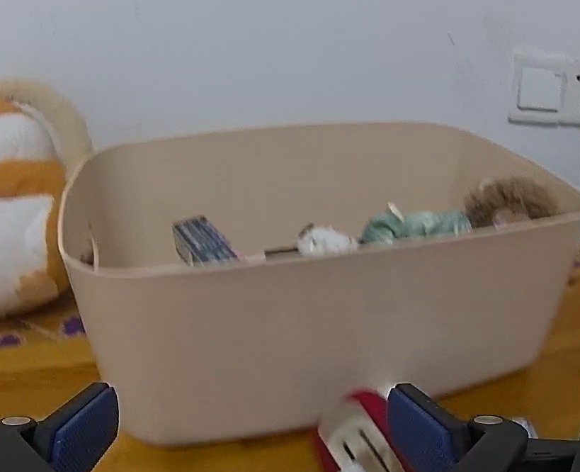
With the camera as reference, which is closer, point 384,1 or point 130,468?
point 130,468

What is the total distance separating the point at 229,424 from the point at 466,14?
495mm

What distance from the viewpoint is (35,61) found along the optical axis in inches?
17.40

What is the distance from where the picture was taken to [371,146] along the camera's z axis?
1.395 feet

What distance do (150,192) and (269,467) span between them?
0.222 metres

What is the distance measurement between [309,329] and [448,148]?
0.252 m

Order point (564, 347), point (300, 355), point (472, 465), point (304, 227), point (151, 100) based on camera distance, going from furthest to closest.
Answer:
point (151, 100), point (304, 227), point (564, 347), point (300, 355), point (472, 465)

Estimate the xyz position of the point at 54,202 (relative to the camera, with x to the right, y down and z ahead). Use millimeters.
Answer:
(-162, -25, 341)

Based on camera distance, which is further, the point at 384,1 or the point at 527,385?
the point at 384,1

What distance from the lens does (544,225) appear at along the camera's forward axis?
245 mm

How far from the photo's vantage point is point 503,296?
0.855 ft

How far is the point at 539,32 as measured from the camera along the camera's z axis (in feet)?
1.838

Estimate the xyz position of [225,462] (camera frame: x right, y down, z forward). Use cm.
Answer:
(-3.3, 11.9, 25.9)

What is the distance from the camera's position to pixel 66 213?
265mm

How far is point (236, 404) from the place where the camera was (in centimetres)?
24.7

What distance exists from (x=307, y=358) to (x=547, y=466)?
162mm

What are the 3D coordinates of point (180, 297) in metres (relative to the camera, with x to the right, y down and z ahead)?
(-0.044, 0.024, 0.206)

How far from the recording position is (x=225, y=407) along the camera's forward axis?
24.7 centimetres

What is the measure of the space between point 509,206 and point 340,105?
11.36 inches

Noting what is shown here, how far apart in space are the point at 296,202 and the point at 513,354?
0.684ft

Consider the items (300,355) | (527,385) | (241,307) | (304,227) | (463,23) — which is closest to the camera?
(241,307)

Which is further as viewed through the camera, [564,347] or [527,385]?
[564,347]

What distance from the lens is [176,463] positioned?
0.257 m
